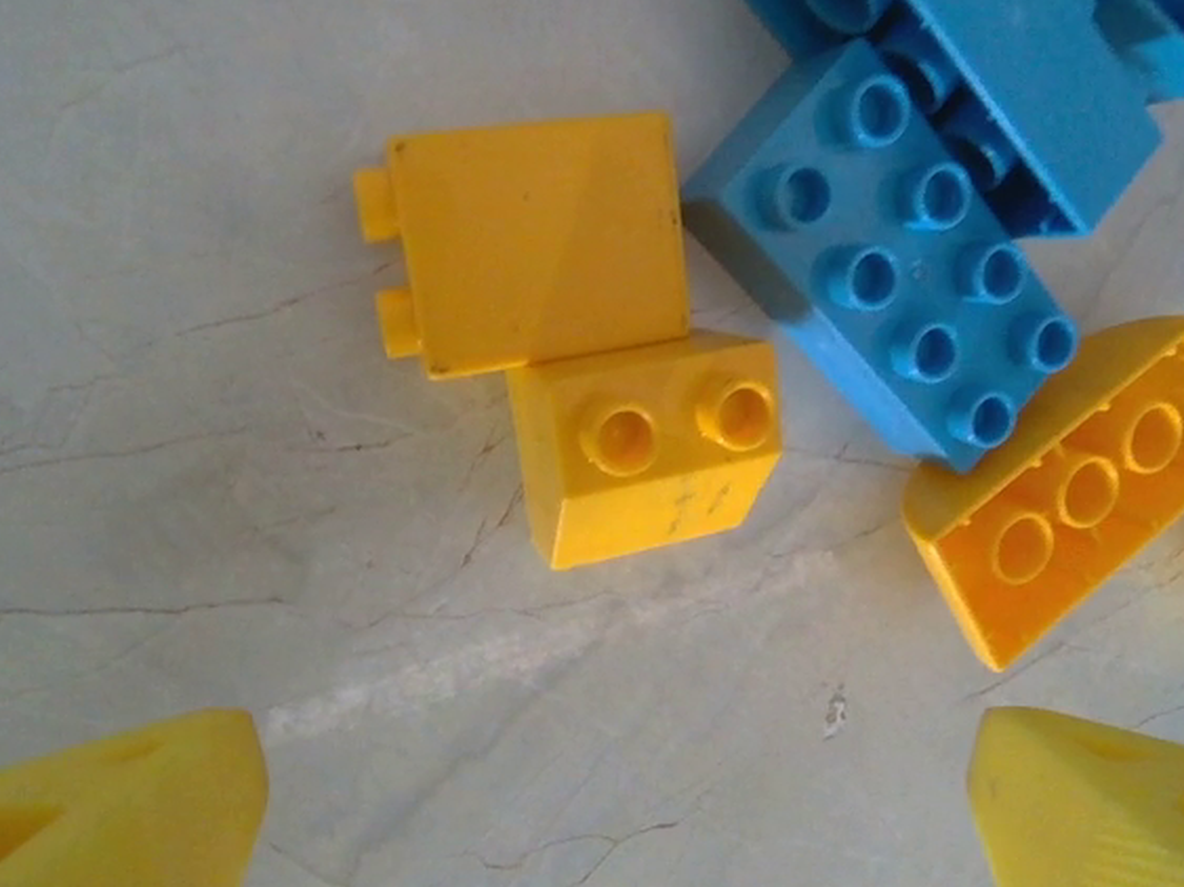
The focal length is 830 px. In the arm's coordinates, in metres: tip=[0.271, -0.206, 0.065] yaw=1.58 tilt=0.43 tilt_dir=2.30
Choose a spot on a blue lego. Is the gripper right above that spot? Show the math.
Blue lego: at (896, 272)
Going straight down, the gripper lands at: (520, 606)
Gap right in the picture ≈ 0.050 m
Gap up in the picture ≈ 0.055 m
Picture right, in the arm's axes = (cos(yaw), sin(yaw)) = (cos(1.58), sin(1.58)) = (-0.009, 1.000)
Picture up, in the arm's axes = (-sin(yaw), cos(yaw)) = (-1.000, -0.009)
Move = gap right × picture right + gap up × picture up = 0.050 × (-0.009, 1.000) + 0.055 × (-1.000, -0.009) = (-0.055, 0.050) m
New position = tip + move = (0.271, -0.206) + (-0.055, 0.050) = (0.216, -0.156) m
Length of the move = √((-0.055)² + 0.050²) = 0.074 m
Lined up (within 0.02 m)? 0.074 ≥ 0.02, so no
